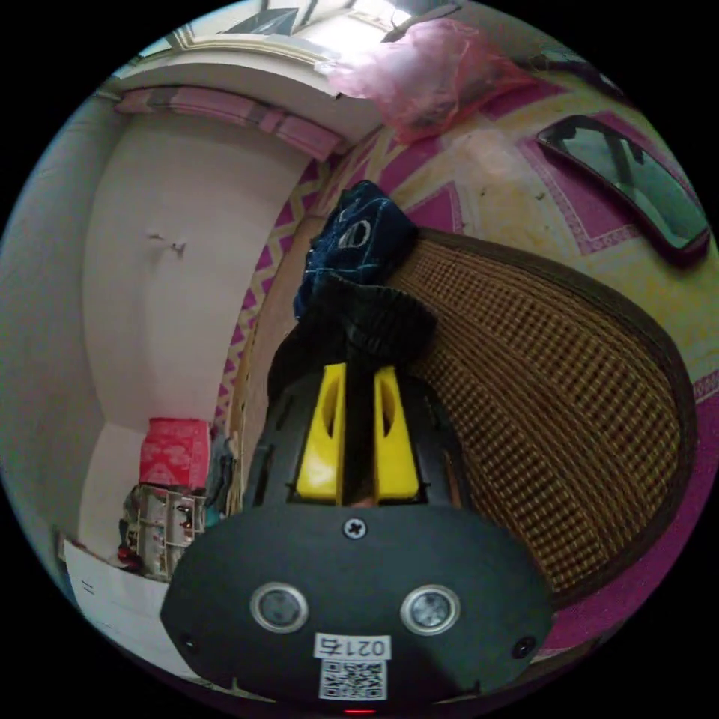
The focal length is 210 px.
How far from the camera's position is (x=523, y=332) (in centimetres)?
11.2

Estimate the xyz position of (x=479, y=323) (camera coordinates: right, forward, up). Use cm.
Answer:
(8.7, 14.0, 3.1)

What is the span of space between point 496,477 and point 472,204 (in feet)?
0.81

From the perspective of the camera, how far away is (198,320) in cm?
161.2

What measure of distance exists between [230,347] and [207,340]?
0.25m

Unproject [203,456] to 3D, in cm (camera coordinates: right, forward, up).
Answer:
(-189.8, 200.4, -108.8)

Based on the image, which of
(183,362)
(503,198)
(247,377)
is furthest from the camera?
(183,362)

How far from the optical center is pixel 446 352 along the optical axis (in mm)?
160

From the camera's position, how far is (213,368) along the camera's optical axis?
1.95 meters

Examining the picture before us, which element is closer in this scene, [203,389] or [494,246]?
[494,246]

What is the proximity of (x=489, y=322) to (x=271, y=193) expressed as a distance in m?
1.83

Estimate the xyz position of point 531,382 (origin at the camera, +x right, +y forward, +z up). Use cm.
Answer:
(10.1, 10.3, -1.0)

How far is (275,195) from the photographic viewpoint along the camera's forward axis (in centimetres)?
123.5

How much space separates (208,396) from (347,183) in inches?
100.19

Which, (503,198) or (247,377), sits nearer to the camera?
(503,198)

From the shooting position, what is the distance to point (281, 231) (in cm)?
142.0

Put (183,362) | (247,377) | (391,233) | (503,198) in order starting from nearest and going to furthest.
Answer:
(503,198) → (391,233) → (247,377) → (183,362)

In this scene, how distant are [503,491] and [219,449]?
1.01m

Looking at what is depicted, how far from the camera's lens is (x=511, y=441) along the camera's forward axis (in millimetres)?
104

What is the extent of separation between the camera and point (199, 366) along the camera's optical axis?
1.88 m

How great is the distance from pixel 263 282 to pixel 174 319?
3.136 feet

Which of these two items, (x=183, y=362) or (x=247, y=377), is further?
(x=183, y=362)

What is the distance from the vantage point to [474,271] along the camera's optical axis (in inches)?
5.94
